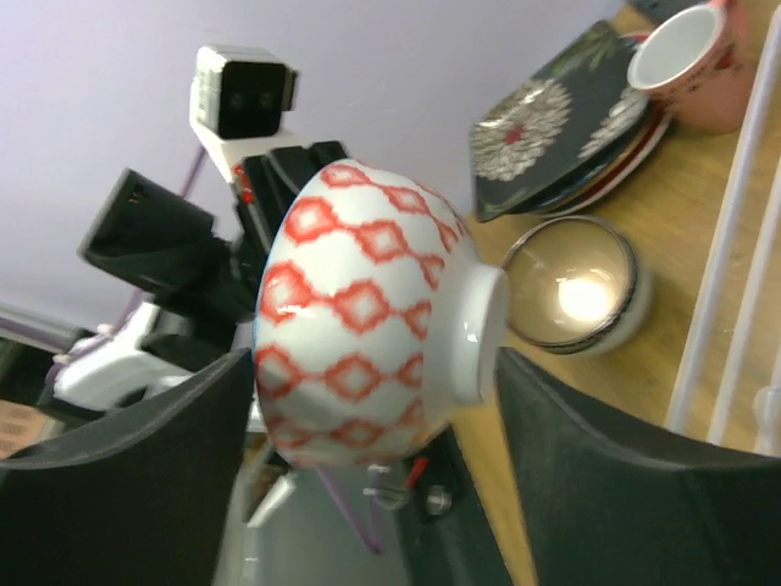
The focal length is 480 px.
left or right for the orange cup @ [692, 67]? Right
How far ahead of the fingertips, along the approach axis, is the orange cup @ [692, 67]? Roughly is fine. 261 millimetres
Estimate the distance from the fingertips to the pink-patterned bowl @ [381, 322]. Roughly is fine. 18 millimetres
